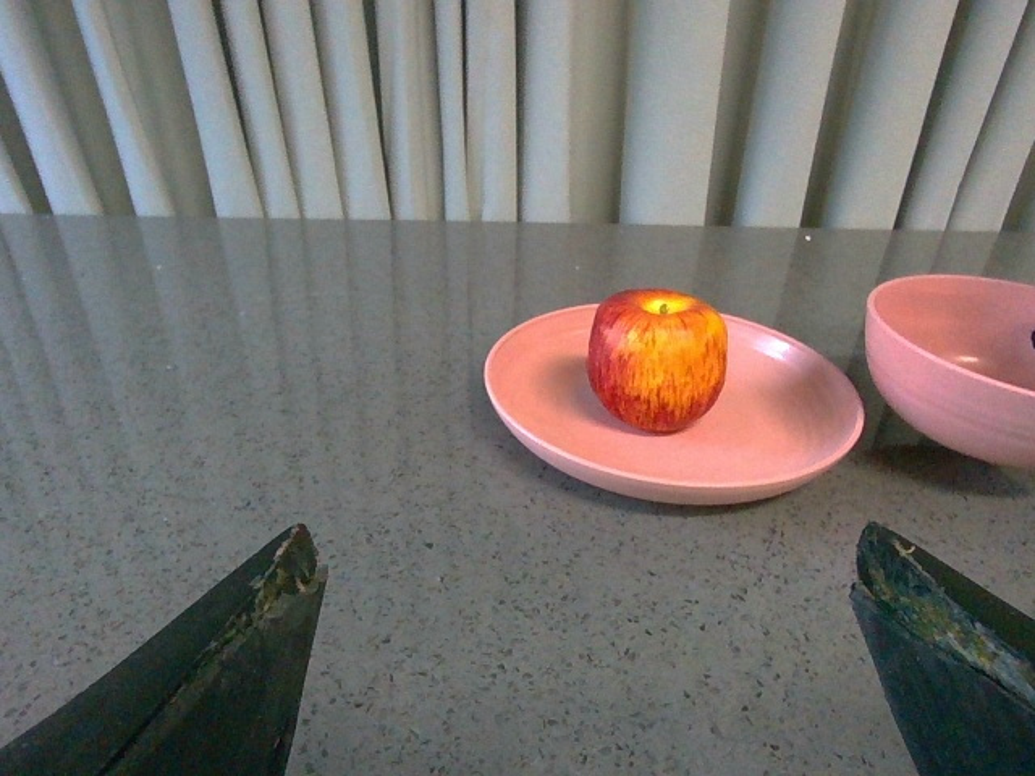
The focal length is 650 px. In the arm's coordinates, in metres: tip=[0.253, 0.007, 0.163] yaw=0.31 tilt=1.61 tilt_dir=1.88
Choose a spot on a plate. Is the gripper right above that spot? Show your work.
Plate: at (760, 445)
Where the gripper would land: below the picture
Gap right in the picture ≈ 0.119 m
Gap up in the picture ≈ 0.199 m
Picture right, in the arm's axes = (cos(yaw), sin(yaw)) = (cos(0.31), sin(0.31)) = (0.952, 0.305)
Picture up, in the arm's axes = (-sin(yaw), cos(yaw)) = (-0.305, 0.952)
Move = gap right * picture right + gap up * picture up = 0.119 * (0.952, 0.305) + 0.199 * (-0.305, 0.952) = (0.053, 0.226) m
Target = tip + move = (0.253, 0.007) + (0.053, 0.226) = (0.306, 0.233) m
Distance to move = sqrt(0.053^2 + 0.226^2) = 0.232 m
Lined up (within 0.02 m)? 0.232 >= 0.02, so no
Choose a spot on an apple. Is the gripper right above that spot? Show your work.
Apple: at (659, 361)
Where the gripper would land: below the picture
Gap right in the picture ≈ 0.059 m
Gap up in the picture ≈ 0.192 m
Picture right, in the arm's axes = (cos(yaw), sin(yaw)) = (cos(0.31), sin(0.31)) = (0.952, 0.305)
Picture up, in the arm's axes = (-sin(yaw), cos(yaw)) = (-0.305, 0.952)
Move = gap right * picture right + gap up * picture up = 0.059 * (0.952, 0.305) + 0.192 * (-0.305, 0.952) = (-0.002, 0.201) m
Target = tip + move = (0.253, 0.007) + (-0.002, 0.201) = (0.251, 0.208) m
Distance to move = sqrt((-0.002)^2 + 0.201^2) = 0.201 m
Lined up (within 0.02 m)? 0.201 >= 0.02, so no
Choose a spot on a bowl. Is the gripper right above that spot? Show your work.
Bowl: at (954, 372)
Where the gripper would land: below the picture
Gap right in the picture ≈ 0.177 m
Gap up in the picture ≈ 0.162 m
Picture right, in the arm's axes = (cos(yaw), sin(yaw)) = (cos(0.31), sin(0.31)) = (0.952, 0.305)
Picture up, in the arm's axes = (-sin(yaw), cos(yaw)) = (-0.305, 0.952)
Move = gap right * picture right + gap up * picture up = 0.177 * (0.952, 0.305) + 0.162 * (-0.305, 0.952) = (0.119, 0.208) m
Target = tip + move = (0.253, 0.007) + (0.119, 0.208) = (0.372, 0.215) m
Distance to move = sqrt(0.119^2 + 0.208^2) = 0.240 m
Lined up (within 0.02 m)? 0.240 >= 0.02, so no
